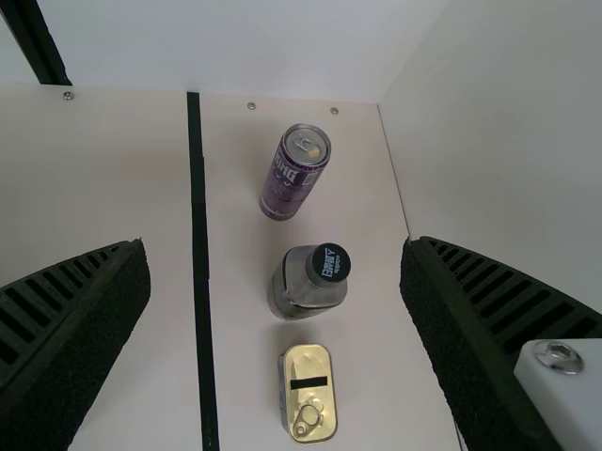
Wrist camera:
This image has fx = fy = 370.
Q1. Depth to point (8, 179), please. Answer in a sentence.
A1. Point (8, 179) lies at roughly 17.7 inches from the camera.

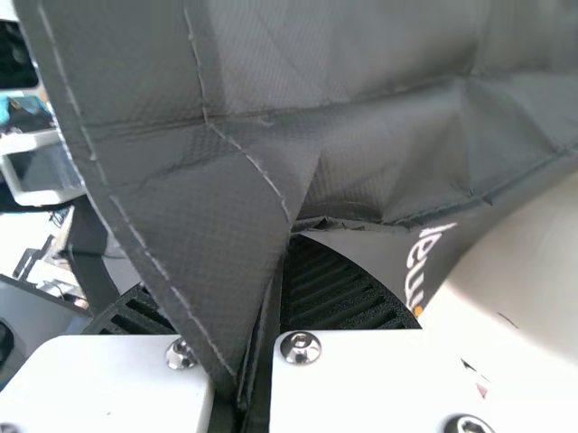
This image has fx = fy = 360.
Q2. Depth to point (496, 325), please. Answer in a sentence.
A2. Point (496, 325) lies at roughly 13.1 inches from the camera.

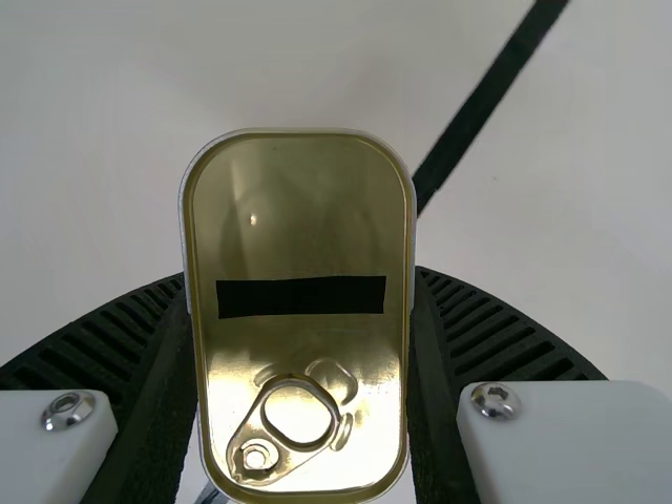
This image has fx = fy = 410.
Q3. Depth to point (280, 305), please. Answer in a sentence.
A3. Point (280, 305) lies at roughly 3.9 inches from the camera.

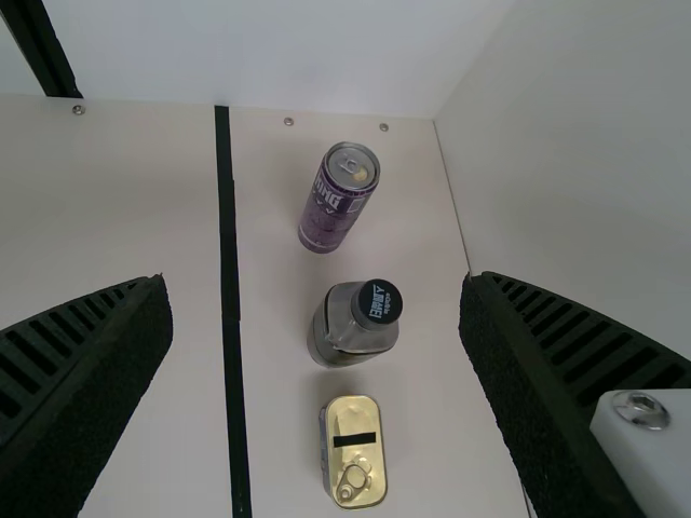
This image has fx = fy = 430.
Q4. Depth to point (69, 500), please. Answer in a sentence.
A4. Point (69, 500) lies at roughly 2.5 inches from the camera.

